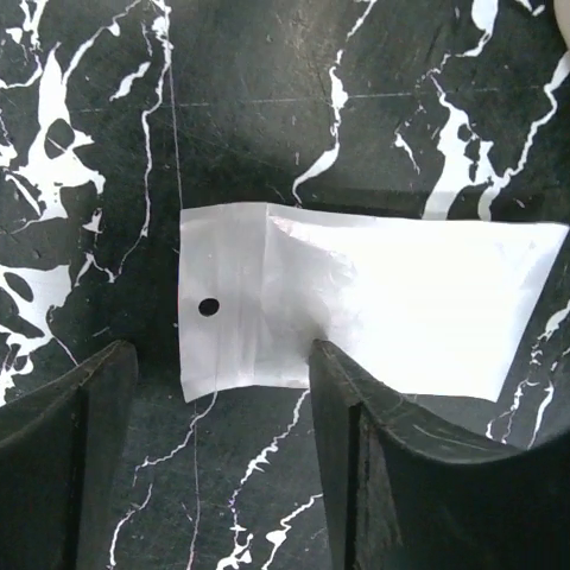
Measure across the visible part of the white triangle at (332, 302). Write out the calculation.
True span ≈ 10.3 cm
Edges: (178, 302), (536, 302)
Apparent span = 536 − 178 = 358 px
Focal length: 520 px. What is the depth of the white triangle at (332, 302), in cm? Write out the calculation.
Depth = focal length × true span / apparent span = 520 × 10.3 / 358 = 15.0 cm
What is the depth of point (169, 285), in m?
0.14
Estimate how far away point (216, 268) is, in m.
0.14
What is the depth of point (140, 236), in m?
0.14
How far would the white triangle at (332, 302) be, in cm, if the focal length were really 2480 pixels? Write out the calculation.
Depth = focal length × true span / apparent span = 2480 × 10.3 / 358 = 71.4 cm
